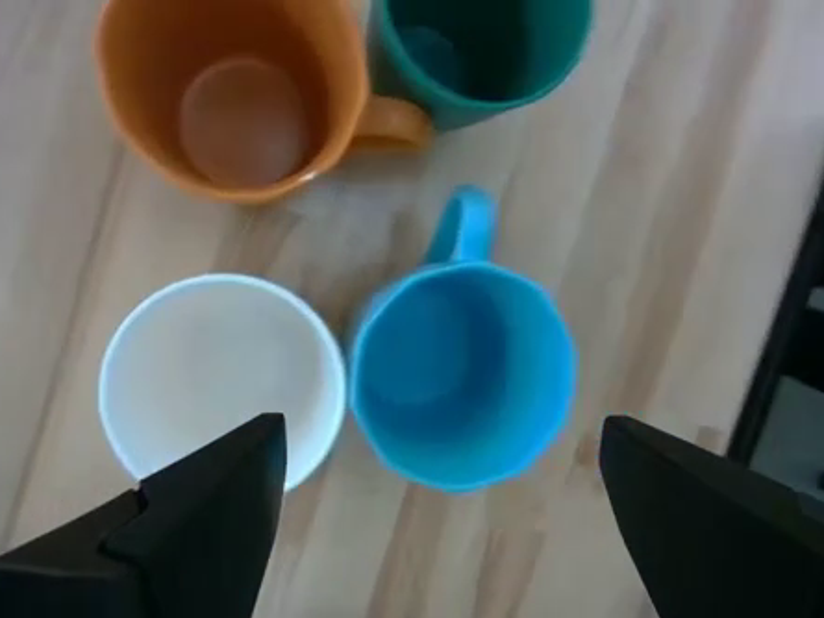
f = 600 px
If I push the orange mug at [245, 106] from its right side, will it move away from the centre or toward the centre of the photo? Away from the centre
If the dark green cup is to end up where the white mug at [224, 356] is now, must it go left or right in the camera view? Left
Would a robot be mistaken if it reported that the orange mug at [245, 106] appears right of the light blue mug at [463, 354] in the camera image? Yes
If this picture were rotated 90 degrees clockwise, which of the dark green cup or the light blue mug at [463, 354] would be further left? The light blue mug
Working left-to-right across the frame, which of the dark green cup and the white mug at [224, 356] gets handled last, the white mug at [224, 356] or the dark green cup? The dark green cup
